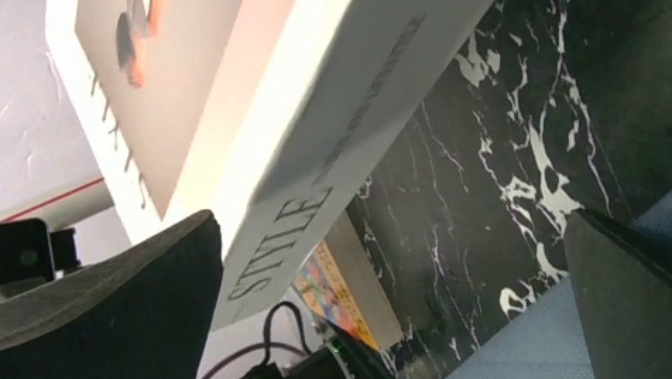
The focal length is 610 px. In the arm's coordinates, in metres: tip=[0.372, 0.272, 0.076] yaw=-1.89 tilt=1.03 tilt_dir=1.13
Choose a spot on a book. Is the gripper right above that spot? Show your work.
Book: at (339, 287)
Spot straight below the gripper: (576, 129)
Gap right in the picture ≈ -0.145 m
Gap up in the picture ≈ -0.262 m
Picture right, in the arm's axes = (cos(yaw), sin(yaw)) = (cos(-1.89), sin(-1.89)) = (-0.314, -0.949)
Picture up, in the arm's axes = (-sin(yaw), cos(yaw)) = (0.949, -0.314)
Move = gap right × picture right + gap up × picture up = -0.145 × (-0.314, -0.949) + (-0.262) × (0.949, -0.314) = (-0.203, 0.220) m
New position = tip + move = (0.372, 0.272) + (-0.203, 0.220) = (0.169, 0.492) m
Distance to move = √((-0.203)² + 0.220²) = 0.299 m
Lined up (within 0.02 m)? 0.299 ≥ 0.02, so no
